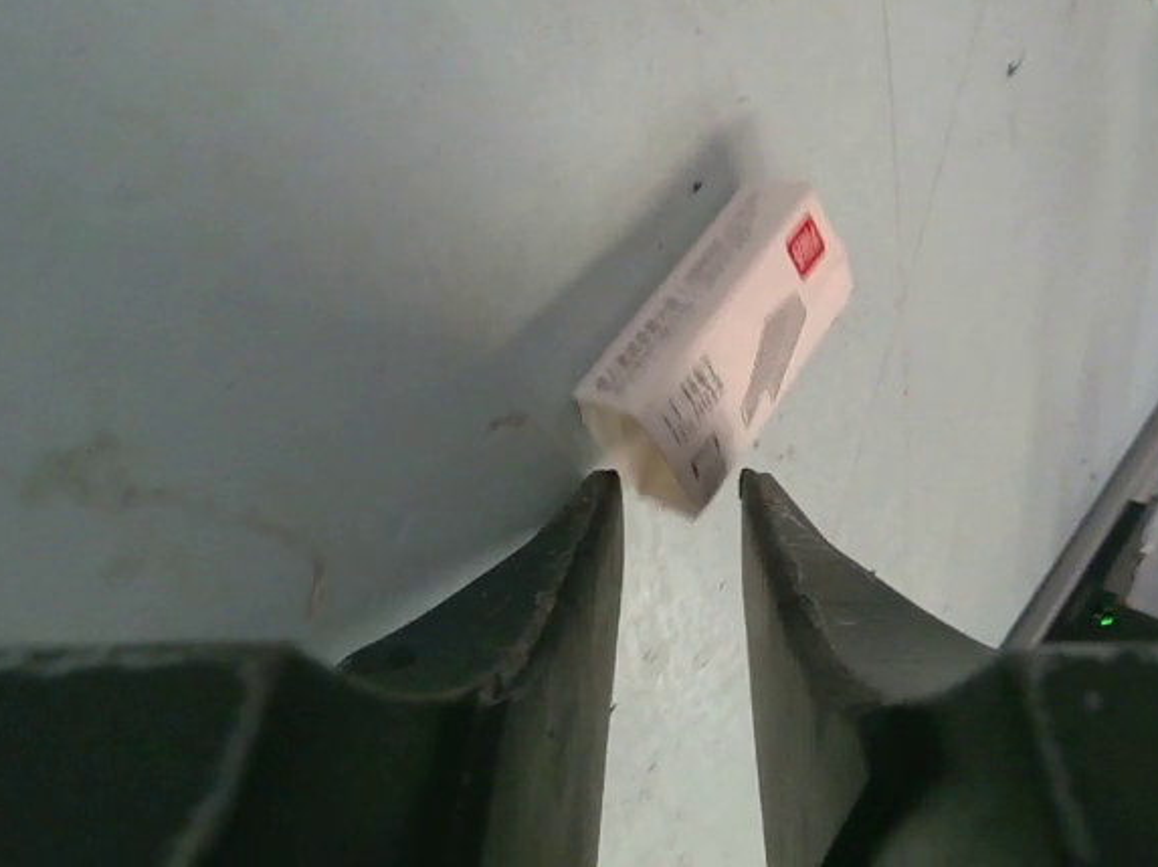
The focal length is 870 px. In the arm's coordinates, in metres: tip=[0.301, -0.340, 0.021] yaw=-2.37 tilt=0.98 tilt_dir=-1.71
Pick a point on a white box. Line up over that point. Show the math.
White box: pixel (692, 376)
Going straight down, the gripper lands at: (678, 487)
Gap right in the picture ≈ -0.002 m
Gap up in the picture ≈ 0.022 m
Picture right, in the arm's axes = (cos(yaw), sin(yaw)) = (cos(-2.37), sin(-2.37)) = (-0.717, -0.697)
Picture up, in the arm's axes = (-sin(yaw), cos(yaw)) = (0.697, -0.717)
Move = gap right * picture right + gap up * picture up = -0.002 * (-0.717, -0.697) + 0.022 * (0.697, -0.717) = (0.017, -0.014) m
New position = tip + move = (0.301, -0.340) + (0.017, -0.014) = (0.318, -0.354) m
Distance to move = sqrt(0.017^2 + (-0.014)^2) = 0.022 m
Lined up already (within 0.02 m)? 0.022 >= 0.02, so no
